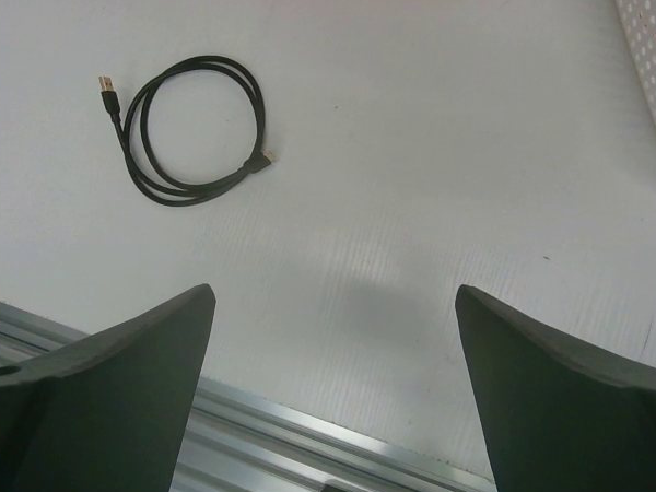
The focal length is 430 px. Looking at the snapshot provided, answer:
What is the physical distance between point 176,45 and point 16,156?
19.6cm

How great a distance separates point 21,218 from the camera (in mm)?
419

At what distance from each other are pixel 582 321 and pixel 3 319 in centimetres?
52.5

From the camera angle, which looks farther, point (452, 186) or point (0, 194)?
point (0, 194)

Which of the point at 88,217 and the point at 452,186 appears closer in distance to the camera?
the point at 452,186

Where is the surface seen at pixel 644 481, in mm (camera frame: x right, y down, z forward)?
(47, 35, 61)

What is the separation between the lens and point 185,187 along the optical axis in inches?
15.21

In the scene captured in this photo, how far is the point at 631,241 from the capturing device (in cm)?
32.5

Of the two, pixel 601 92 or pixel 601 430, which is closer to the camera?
pixel 601 430

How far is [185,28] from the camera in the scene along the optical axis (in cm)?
40.4

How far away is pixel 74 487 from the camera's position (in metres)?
0.076

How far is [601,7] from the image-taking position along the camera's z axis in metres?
0.345

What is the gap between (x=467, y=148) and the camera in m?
0.353

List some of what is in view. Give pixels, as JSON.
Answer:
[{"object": "coiled black cable", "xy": [192, 129]}]

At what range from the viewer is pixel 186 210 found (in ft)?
1.281

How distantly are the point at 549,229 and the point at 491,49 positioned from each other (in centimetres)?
16.0

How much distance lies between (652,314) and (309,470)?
0.301 metres

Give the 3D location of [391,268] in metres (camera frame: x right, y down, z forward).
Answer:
(0.055, 0.018, 0.355)
